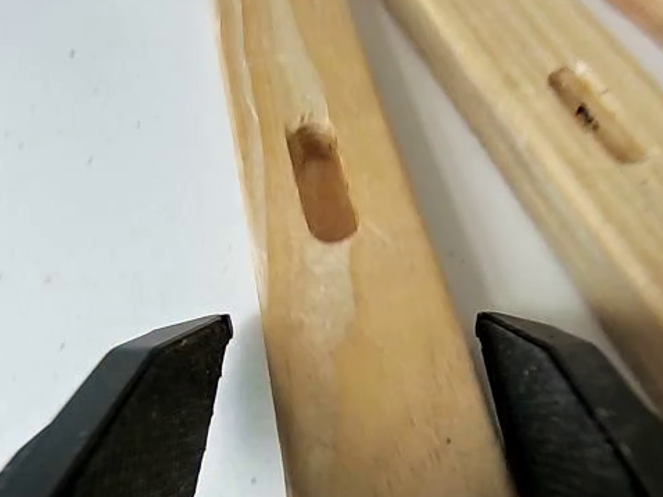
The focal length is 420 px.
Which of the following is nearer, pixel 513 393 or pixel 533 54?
pixel 513 393

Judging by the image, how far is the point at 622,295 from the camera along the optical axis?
9.1 centimetres

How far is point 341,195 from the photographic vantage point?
100mm

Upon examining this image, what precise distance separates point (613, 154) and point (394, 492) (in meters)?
0.10

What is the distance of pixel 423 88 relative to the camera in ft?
0.45

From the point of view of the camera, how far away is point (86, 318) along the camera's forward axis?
100 millimetres

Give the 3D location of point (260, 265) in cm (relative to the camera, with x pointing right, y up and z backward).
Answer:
(-1.5, -0.4, -9.2)

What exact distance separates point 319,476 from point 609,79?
120mm

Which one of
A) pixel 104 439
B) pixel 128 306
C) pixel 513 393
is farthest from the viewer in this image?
pixel 128 306

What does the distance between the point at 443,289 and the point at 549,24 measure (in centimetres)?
8.9

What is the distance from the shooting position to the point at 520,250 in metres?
0.11

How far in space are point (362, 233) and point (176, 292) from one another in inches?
1.91

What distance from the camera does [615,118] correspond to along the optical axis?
0.356ft

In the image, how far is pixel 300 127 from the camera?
0.349ft

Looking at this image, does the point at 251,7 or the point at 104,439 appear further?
the point at 251,7

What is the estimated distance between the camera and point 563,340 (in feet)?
0.24

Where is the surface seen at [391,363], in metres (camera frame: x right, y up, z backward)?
(0.012, -0.023, -0.081)

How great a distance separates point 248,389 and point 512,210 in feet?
0.27

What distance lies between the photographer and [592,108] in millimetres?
113

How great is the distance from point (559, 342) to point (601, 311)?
0.04m

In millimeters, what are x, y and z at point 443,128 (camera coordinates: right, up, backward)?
(33, 35, -130)

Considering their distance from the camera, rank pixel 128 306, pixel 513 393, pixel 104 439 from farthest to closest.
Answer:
1. pixel 128 306
2. pixel 513 393
3. pixel 104 439
